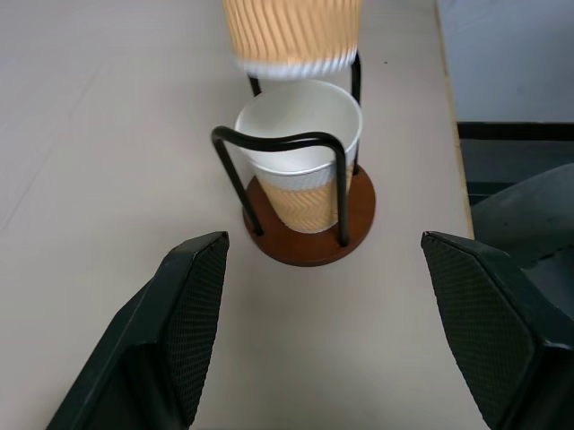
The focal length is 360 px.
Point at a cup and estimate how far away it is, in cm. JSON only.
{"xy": [285, 39], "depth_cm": 12.9}
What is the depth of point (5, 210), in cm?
30.5
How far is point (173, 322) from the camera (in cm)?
6.4
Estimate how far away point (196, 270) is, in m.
0.076
